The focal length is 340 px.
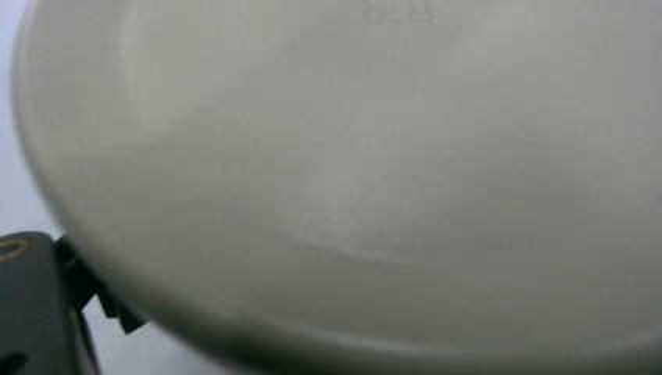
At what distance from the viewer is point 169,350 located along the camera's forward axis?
0.099m
